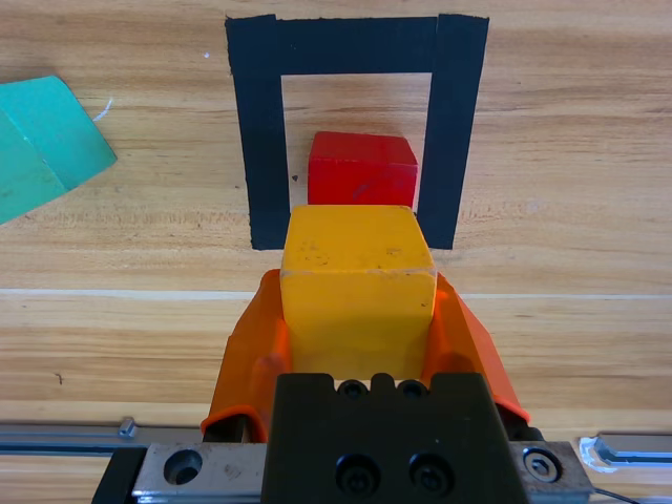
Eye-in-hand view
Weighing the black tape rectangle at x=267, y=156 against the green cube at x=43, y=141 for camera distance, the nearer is the green cube.
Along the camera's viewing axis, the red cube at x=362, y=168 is 14.8cm out.
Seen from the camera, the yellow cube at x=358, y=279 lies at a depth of 11.0cm.
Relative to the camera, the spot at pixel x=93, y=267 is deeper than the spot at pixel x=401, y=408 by 14.5cm.
